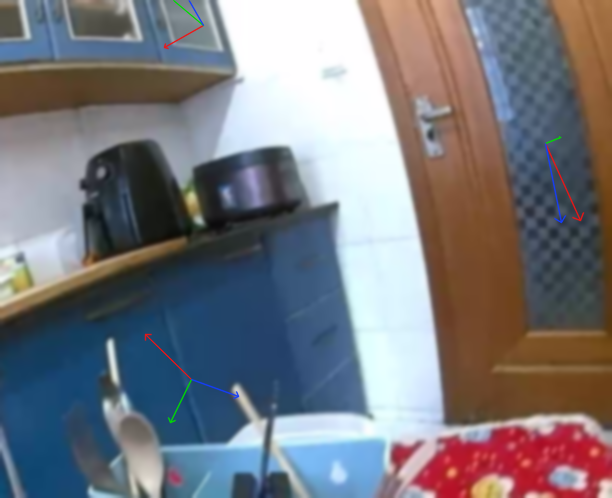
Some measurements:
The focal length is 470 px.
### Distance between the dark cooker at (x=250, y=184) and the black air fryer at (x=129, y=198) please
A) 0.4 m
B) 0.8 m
A) 0.4 m

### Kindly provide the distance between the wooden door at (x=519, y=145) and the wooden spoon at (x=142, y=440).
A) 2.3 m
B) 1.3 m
B) 1.3 m

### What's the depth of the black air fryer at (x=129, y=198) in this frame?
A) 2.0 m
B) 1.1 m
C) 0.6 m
B) 1.1 m

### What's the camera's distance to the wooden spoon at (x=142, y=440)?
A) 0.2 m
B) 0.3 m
B) 0.3 m

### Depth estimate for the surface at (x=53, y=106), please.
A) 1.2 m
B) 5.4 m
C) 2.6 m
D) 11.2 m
A) 1.2 m

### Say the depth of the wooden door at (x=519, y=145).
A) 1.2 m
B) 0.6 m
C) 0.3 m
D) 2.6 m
A) 1.2 m

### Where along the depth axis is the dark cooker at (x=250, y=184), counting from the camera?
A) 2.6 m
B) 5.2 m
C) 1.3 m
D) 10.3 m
C) 1.3 m

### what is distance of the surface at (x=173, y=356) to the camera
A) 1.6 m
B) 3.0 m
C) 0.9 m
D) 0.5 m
C) 0.9 m

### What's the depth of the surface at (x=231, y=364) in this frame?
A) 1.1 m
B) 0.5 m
A) 1.1 m

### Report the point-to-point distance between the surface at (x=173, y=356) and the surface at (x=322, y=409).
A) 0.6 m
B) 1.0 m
A) 0.6 m

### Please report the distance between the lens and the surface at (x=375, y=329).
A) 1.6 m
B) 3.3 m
A) 1.6 m

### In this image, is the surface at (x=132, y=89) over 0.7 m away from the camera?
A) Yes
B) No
A) Yes

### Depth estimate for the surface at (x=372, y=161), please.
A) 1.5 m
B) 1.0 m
A) 1.5 m

